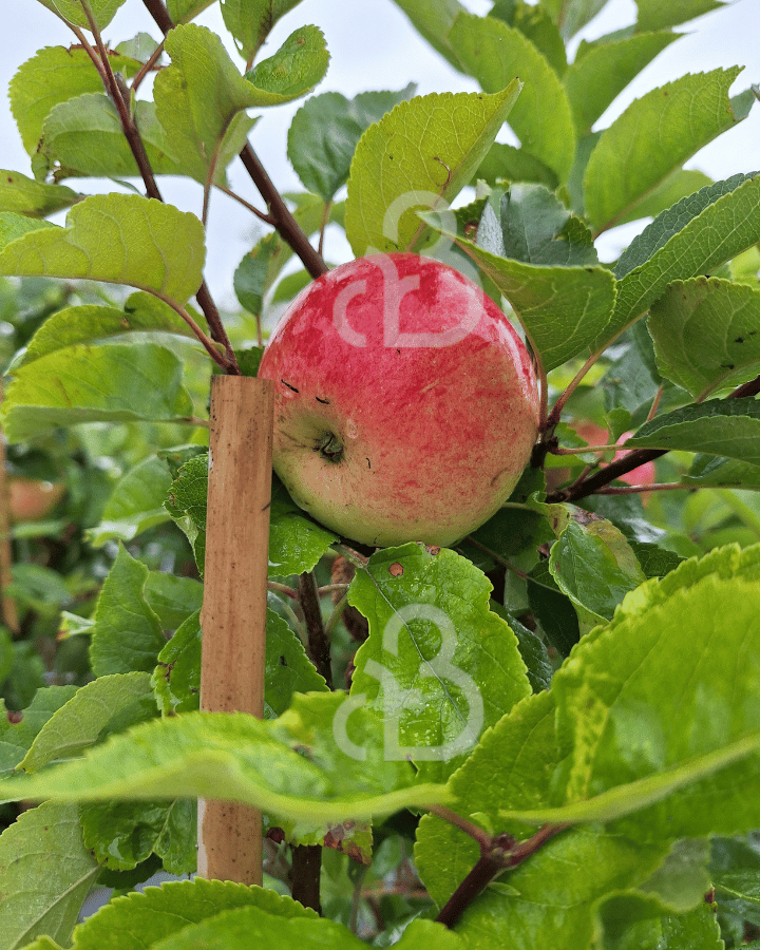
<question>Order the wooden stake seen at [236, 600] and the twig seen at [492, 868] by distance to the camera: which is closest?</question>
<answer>The twig</answer>
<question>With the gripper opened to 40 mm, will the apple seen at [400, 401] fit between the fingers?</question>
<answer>No</answer>
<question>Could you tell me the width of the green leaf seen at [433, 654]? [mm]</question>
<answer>About 41 mm</answer>
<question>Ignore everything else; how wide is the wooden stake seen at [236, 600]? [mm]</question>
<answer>About 14 mm</answer>
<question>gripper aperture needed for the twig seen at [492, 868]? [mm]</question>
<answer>About 6 mm</answer>
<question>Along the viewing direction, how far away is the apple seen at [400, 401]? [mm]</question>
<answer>About 303 mm</answer>
